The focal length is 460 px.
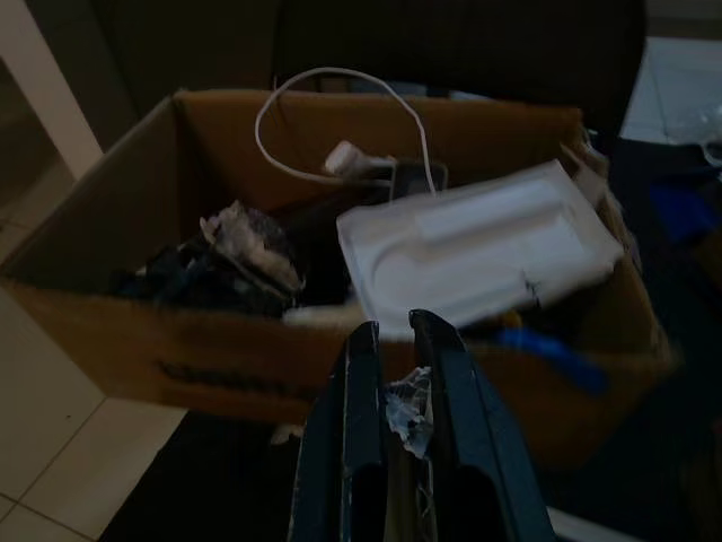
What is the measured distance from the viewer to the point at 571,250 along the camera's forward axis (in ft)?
0.96

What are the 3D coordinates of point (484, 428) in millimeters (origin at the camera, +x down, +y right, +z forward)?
(25, 19, 71)

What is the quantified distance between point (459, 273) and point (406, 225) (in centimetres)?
4.7

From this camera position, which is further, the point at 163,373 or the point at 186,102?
the point at 186,102

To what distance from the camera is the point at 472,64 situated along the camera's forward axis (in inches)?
18.41

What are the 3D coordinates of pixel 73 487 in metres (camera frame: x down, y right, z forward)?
(0.379, -0.487, 0.784)

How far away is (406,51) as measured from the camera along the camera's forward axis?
0.49 metres

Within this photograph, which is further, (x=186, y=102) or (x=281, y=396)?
(x=186, y=102)

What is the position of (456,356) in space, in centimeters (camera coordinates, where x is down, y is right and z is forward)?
(1.7, 1.8, 8.7)

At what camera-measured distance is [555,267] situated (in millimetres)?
290

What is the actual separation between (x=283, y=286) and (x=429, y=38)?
0.29 meters

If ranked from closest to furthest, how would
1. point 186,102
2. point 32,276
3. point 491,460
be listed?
point 491,460
point 32,276
point 186,102

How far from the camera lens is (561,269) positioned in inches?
11.36

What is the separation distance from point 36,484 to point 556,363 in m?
0.93

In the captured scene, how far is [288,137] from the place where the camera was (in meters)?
0.51

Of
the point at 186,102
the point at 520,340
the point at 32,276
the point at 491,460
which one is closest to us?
the point at 491,460

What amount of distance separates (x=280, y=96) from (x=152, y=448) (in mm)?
661

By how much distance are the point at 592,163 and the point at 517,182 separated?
0.304 ft

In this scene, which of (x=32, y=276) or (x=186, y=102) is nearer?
(x=32, y=276)

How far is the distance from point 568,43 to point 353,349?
0.45 m

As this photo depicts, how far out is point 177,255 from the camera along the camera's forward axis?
422 millimetres

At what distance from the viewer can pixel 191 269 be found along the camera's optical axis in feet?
1.35

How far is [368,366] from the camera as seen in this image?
0.286ft
